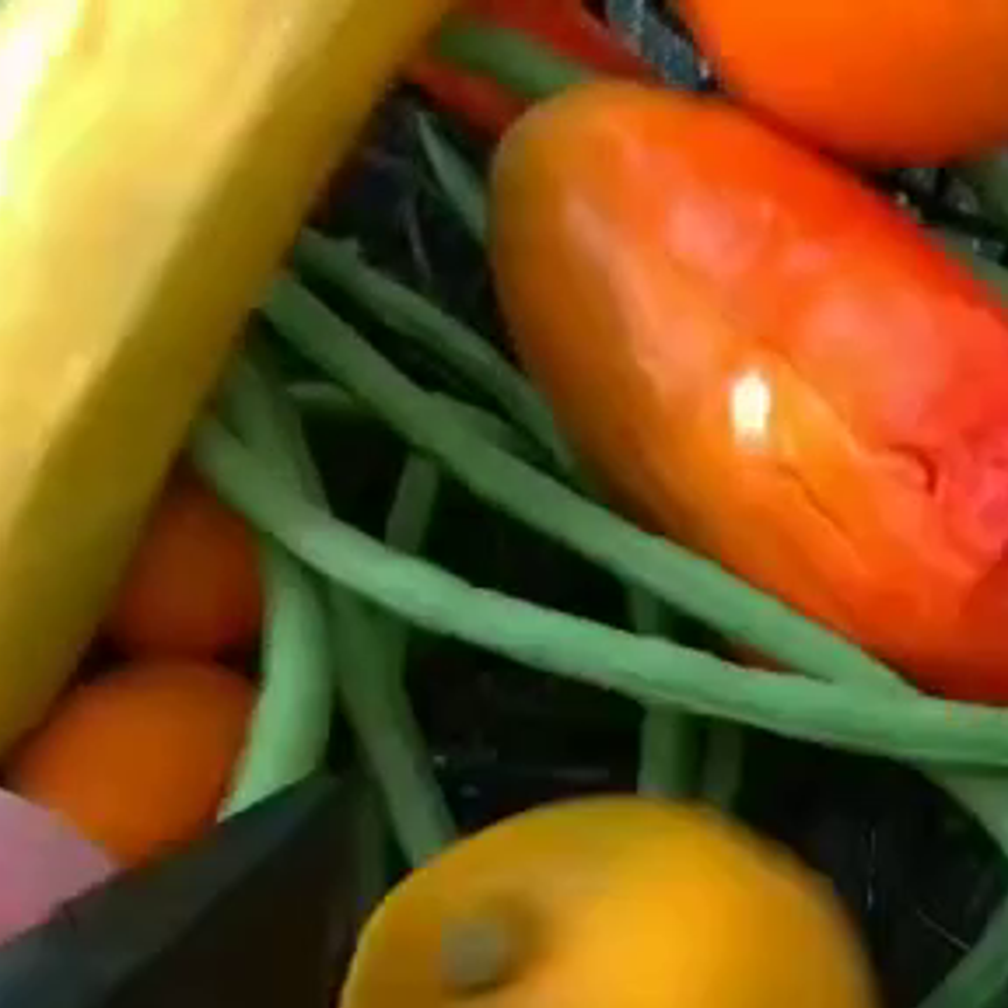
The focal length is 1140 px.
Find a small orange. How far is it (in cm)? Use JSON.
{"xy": [194, 607], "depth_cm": 13.8}
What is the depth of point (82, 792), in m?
0.126
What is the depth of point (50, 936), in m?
0.071
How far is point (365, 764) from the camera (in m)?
0.140
